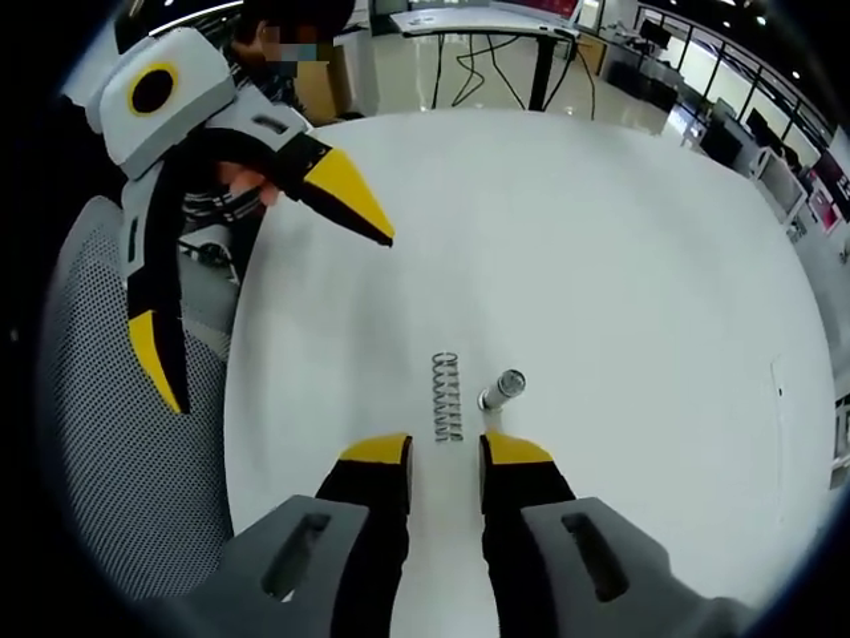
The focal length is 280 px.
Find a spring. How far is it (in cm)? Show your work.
Pixel: (446, 395)
Edges: (443, 352), (449, 440)
Size in the image = sqrt((449 - 443)^2 + (440 - 352)^2) = 88 px
Real size: about 5.5 cm
Distance from the camera = focal length * real size / size in the image = 280 * 5.5 / 88 = 17.5 cm
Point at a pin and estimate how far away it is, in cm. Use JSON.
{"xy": [502, 390], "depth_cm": 11.0}
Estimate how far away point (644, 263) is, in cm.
20.6
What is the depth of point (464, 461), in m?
0.147
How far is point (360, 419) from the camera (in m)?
0.159
